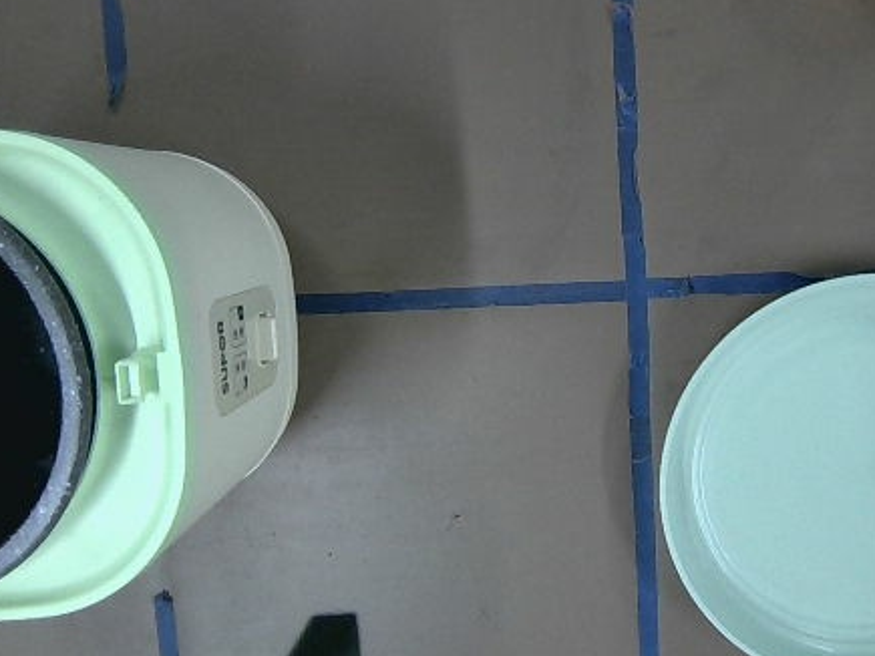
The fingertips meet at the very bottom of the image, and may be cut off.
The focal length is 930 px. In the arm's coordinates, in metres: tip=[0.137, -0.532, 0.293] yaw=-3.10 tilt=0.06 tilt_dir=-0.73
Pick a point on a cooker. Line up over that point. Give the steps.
Cooker: pixel (204, 270)
Going straight down, the gripper lands at: (624, 377)
Offset right in the image ≈ -0.150 m
Offset up in the image ≈ 0.059 m
Image right, in the arm's axes = (cos(yaw), sin(yaw)) = (cos(-3.10), sin(-3.10)) = (-0.999, -0.042)
Image up, in the arm's axes = (-sin(yaw), cos(yaw)) = (0.042, -0.999)
Move = offset right × image right + offset up × image up = -0.150 × (-0.999, -0.042) + 0.059 × (0.042, -0.999) = (0.152, -0.053) m
Goal = tip + move = (0.137, -0.532) + (0.152, -0.053) = (0.289, -0.585) m
Distance to move = √(0.152² + (-0.053)²) = 0.161 m
Already lined up (within 0.02 m)? 0.161 ≥ 0.02, so no
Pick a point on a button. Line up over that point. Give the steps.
Button: pixel (266, 339)
Going straight down, the gripper lands at: (624, 377)
Offset right in the image ≈ -0.148 m
Offset up in the image ≈ 0.029 m
Image right, in the arm's axes = (cos(yaw), sin(yaw)) = (cos(-3.10), sin(-3.10)) = (-0.999, -0.042)
Image up, in the arm's axes = (-sin(yaw), cos(yaw)) = (0.042, -0.999)
Move = offset right × image right + offset up × image up = -0.148 × (-0.999, -0.042) + 0.029 × (0.042, -0.999) = (0.149, -0.023) m
Goal = tip + move = (0.137, -0.532) + (0.149, -0.023) = (0.286, -0.555) m
Distance to move = √(0.149² + (-0.023)²) = 0.151 m
Already lined up (within 0.02 m)? 0.151 ≥ 0.02, so no
